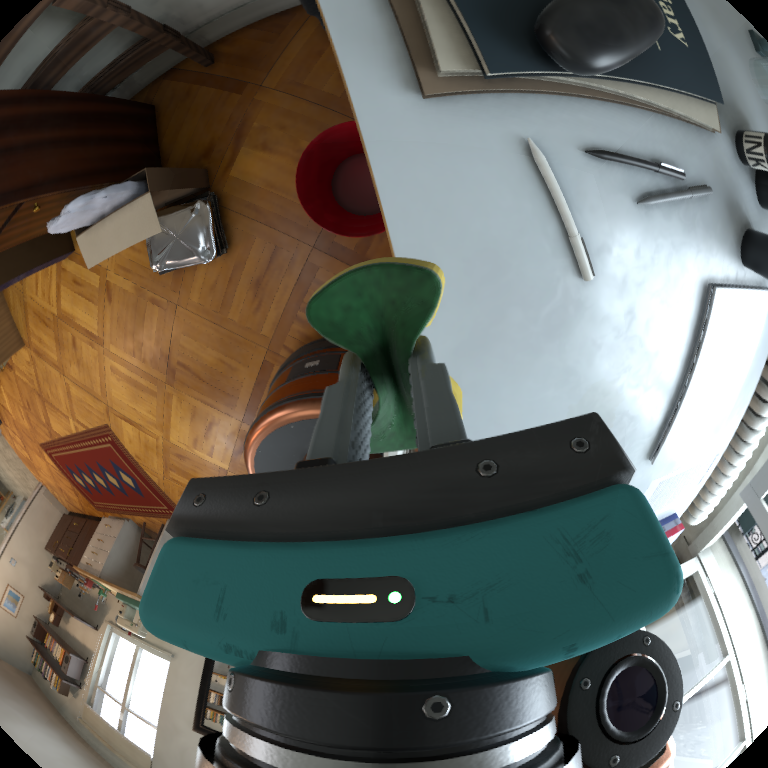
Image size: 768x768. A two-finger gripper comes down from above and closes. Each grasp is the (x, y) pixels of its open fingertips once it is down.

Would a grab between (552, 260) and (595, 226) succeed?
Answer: Yes

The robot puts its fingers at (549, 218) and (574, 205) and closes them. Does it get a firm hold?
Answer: Yes

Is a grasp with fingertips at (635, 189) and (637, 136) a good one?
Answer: Yes

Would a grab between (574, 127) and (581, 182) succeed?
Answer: No

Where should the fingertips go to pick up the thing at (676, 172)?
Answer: [[637, 148], [638, 178]]

